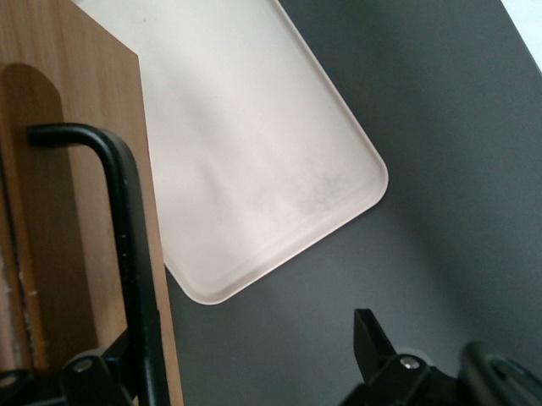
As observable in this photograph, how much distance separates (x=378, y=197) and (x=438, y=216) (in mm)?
72

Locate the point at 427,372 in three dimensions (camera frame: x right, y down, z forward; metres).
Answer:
(0.043, 0.048, 0.092)

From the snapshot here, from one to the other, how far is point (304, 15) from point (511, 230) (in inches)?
12.92

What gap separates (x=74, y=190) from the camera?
0.435 ft

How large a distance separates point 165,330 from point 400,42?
0.352 m

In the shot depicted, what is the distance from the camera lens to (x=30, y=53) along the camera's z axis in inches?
4.62

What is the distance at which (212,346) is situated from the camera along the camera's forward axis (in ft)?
1.299

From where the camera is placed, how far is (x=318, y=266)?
377 millimetres

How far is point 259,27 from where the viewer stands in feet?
1.156

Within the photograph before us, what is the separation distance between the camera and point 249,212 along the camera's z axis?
14.74 inches

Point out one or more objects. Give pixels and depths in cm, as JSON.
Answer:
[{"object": "handle", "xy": [128, 238], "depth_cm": 10.7}]

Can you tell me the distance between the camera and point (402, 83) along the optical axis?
35.0cm

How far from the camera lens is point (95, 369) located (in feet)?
0.317

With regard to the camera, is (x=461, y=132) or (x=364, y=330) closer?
(x=364, y=330)

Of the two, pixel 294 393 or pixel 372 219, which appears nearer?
pixel 372 219

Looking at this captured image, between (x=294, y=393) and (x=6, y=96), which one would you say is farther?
(x=294, y=393)

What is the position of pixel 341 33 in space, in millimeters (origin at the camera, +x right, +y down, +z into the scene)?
(71, -183, 348)

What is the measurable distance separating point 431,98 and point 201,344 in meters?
0.388
